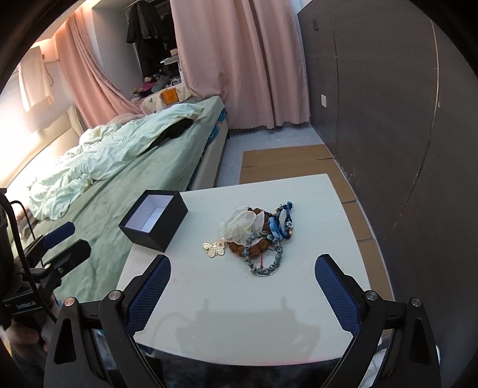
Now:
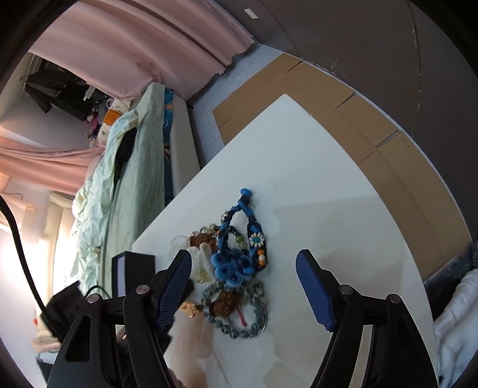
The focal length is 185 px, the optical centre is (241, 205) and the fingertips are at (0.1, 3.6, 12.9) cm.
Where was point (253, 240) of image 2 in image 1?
[288, 224]
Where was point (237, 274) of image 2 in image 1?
[278, 232]
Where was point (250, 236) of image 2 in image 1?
[286, 222]
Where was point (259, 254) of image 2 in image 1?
[289, 230]
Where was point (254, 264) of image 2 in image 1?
[286, 233]
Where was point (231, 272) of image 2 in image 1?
[277, 230]
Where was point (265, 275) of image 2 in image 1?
[286, 242]
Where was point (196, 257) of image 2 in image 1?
[251, 218]
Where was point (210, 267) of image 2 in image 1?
[262, 224]
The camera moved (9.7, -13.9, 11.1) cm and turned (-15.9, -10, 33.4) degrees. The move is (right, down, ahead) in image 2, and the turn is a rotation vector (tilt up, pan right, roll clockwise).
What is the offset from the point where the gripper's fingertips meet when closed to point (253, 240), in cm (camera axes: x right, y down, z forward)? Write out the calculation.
Match in image 1: (288, 224)
Lens distortion: small
Corrected for the turn = (288, 224) rotated by (15.9, 10, -33.4) degrees = (312, 133)
Disparity in y = 133 − 240 = -107 px
Pixels from centre = 133 − 205 = -72 px
Depth = (focal length × move down − pixels from centre × move ahead) / disparity = (185 × (-13.9) − (-72) × 11.1) / (-107) = (-2571.5 − (-799.2)) / (-107) = -1772.3 / (-107) = 16.6 cm
Right of the camera = (x − centre x) × depth / focal length = (253 − 241) × 16.6 / 185 = 1.1 cm
Down from the camera = (y − centre y) × depth / focal length = (240 − 205) × 16.6 / 185 = 3.1 cm
From the fingertips = (right, down, depth) − fingertips = (1.1, 3.1, 16.6) − (0.1, 3.6, 12.9) = (1.0, -0.5, 3.7) cm
Would the fingertips close on that exact spot? no
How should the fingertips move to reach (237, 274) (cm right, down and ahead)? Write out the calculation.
Match in image 1: (278, 232)
Lens distortion: small
Corrected for the turn = (278, 232) rotated by (15.9, 10, -33.4) degrees = (307, 147)
Disparity in y = 147 − 274 = -127 px
Pixels from centre = 147 − 205 = -58 px
Depth = (focal length × move down − pixels from centre × move ahead) / disparity = (185 × (-13.9) − (-58) × 11.1) / (-127) = (-2571.5 − (-643.8)) / (-127) = -1927.7 / (-127) = 15.2 cm
Right of the camera ≈ -0.4 cm
Down from the camera ≈ 5.9 cm
From the fingertips = (right, down, depth) − fingertips = (-0.4, 5.9, 15.2) − (0.1, 3.6, 12.9) = (-0.5, 2.3, 2.3) cm
Would the fingertips close on that exact spot? no
